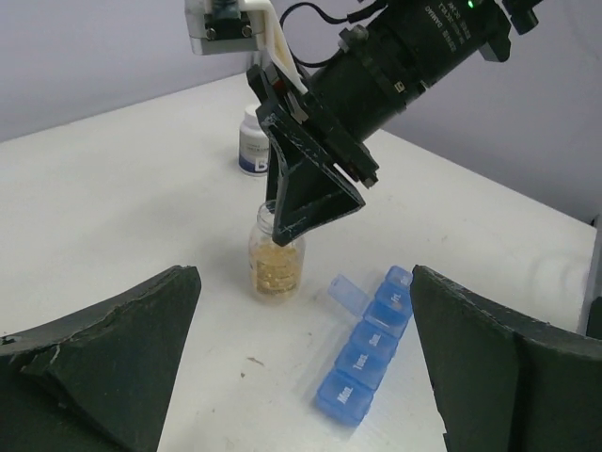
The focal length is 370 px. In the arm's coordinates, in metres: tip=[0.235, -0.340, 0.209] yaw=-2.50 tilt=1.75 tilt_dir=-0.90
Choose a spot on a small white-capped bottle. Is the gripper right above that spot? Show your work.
Small white-capped bottle: pixel (252, 141)
Going straight down, the gripper lands at: (264, 449)
Error right in the image ≈ -0.052 m
Error up in the image ≈ 0.340 m
Image right, in the arm's axes = (cos(yaw), sin(yaw)) = (cos(-2.50), sin(-2.50)) = (-0.801, -0.598)
Image up, in the arm's axes = (-sin(yaw), cos(yaw)) = (0.598, -0.801)
Move = error right * image right + error up * image up = -0.052 * (-0.801, -0.598) + 0.340 * (0.598, -0.801) = (0.245, -0.241) m
Target = tip + move = (0.235, -0.340) + (0.245, -0.241) = (0.480, -0.581) m
Distance to move = sqrt(0.245^2 + (-0.241)^2) = 0.344 m
Lined up (within 0.02 m)? 0.344 >= 0.02, so no
